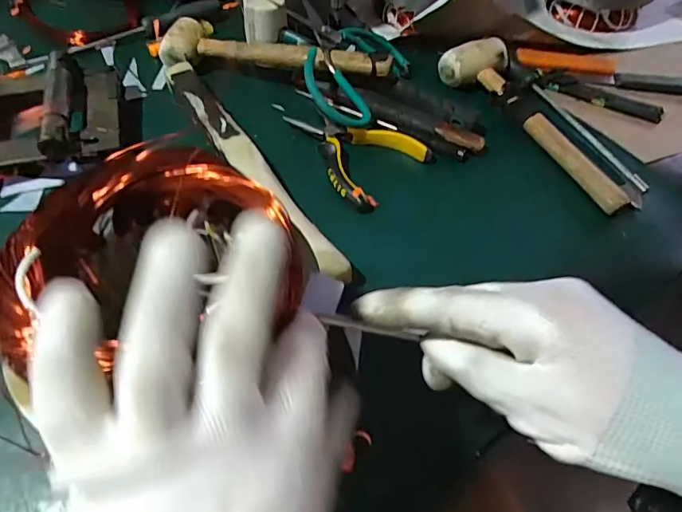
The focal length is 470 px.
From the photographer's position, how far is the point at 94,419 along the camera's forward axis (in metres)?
0.148

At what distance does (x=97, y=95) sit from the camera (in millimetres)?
481

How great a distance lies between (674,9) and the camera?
0.721 meters

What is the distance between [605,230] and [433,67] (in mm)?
281

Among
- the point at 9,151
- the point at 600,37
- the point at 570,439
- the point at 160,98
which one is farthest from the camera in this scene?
the point at 600,37

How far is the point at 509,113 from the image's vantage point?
51.5cm

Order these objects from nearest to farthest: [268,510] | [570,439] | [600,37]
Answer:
1. [268,510]
2. [570,439]
3. [600,37]

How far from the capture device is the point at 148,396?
5.56 inches

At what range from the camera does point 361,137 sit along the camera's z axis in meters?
0.483

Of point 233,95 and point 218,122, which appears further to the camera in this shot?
point 233,95

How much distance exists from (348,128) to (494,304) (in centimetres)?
32.5

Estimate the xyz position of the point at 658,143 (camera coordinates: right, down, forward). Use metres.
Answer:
(0.366, -0.129, 0.546)

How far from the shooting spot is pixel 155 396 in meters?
0.143

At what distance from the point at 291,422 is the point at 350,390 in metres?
0.068

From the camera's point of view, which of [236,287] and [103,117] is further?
[103,117]

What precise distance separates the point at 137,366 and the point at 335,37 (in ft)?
1.487

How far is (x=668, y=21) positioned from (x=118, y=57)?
77.9 cm

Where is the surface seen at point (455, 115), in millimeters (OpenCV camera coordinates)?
(120, -148, 499)

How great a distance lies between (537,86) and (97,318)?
550mm

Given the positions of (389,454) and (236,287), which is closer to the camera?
(236,287)

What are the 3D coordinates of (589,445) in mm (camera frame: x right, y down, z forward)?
(99, 75, 189)

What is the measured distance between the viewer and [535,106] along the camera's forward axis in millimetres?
518

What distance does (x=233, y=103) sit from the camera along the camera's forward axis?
536 millimetres
